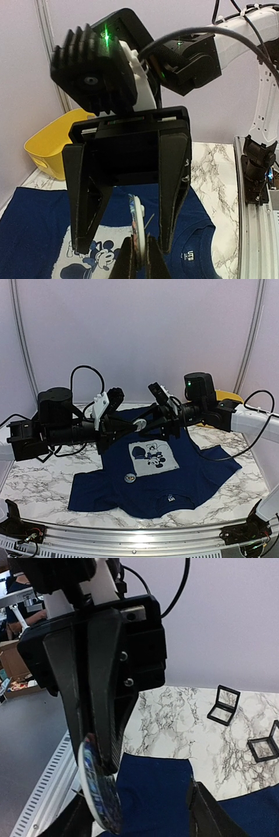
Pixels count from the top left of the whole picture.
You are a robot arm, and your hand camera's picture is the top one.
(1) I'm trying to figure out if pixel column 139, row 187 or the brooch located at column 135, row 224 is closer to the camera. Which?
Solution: The brooch located at column 135, row 224 is in front.
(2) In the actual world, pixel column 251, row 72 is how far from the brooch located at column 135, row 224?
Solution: That's roughly 64.3 centimeters.
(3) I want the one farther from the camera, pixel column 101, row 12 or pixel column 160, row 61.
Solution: Pixel column 101, row 12 is more distant.
